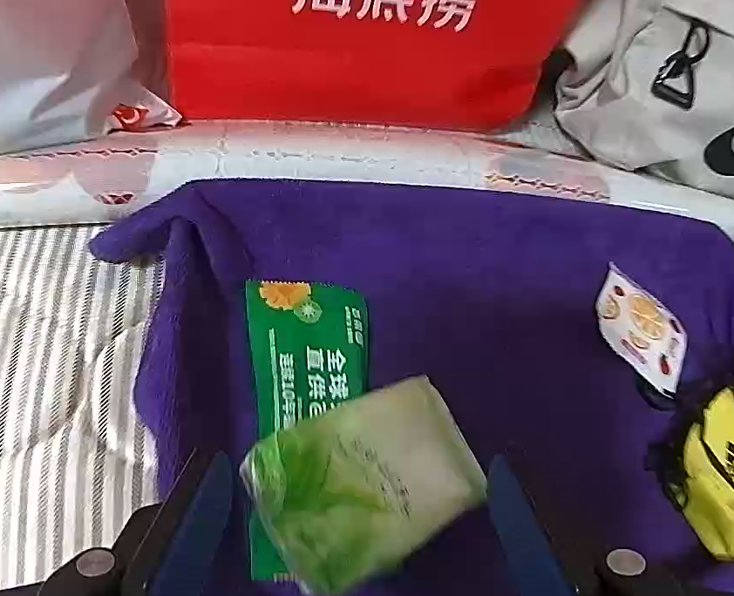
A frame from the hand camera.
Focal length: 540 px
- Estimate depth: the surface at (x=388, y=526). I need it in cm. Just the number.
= 16.5
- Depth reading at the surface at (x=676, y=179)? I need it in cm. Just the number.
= 33.0
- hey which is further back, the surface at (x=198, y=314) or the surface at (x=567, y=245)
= surface at (x=567, y=245)
